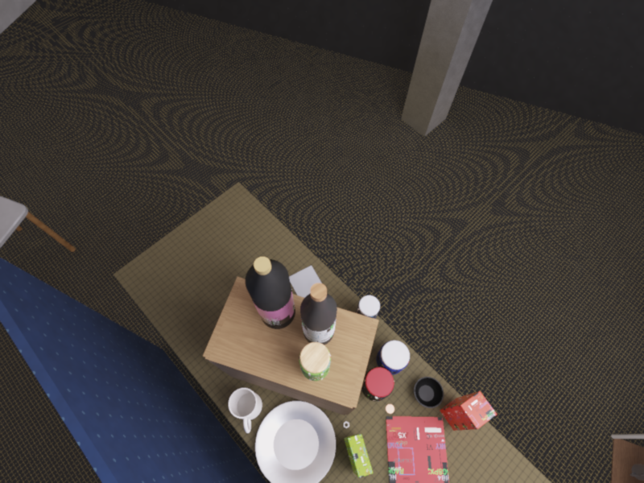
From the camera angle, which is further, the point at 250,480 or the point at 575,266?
the point at 575,266

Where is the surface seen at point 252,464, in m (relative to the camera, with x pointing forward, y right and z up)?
(1.895, -0.324, -1.040)

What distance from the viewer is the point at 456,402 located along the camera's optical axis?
1.135 metres

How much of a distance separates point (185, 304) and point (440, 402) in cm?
86.1

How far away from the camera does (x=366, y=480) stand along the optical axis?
44.83 inches

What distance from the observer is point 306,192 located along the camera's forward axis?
256.2 cm

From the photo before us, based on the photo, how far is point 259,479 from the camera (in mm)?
1791

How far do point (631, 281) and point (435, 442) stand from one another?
1865mm

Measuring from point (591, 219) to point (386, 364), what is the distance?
6.631 feet

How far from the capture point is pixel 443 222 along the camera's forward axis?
8.117 feet

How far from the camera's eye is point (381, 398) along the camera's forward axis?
1.144 meters

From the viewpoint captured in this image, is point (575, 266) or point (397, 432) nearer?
point (397, 432)

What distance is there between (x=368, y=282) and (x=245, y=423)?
4.298 ft

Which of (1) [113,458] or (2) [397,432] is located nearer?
(1) [113,458]

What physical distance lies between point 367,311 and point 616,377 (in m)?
1.708

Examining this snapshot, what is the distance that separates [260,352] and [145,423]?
1.261ft

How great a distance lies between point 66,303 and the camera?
1246 mm

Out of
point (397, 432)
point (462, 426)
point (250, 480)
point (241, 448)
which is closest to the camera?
point (462, 426)

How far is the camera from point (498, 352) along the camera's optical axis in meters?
2.139

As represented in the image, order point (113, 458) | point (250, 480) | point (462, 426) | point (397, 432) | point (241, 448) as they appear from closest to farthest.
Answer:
point (113, 458) < point (462, 426) < point (397, 432) < point (250, 480) < point (241, 448)

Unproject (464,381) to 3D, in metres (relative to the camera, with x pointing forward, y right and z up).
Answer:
(2.073, 0.728, -0.715)

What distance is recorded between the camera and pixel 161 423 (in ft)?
3.869

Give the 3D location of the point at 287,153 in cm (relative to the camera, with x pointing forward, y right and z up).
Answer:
(269.5, -22.7, 58.4)
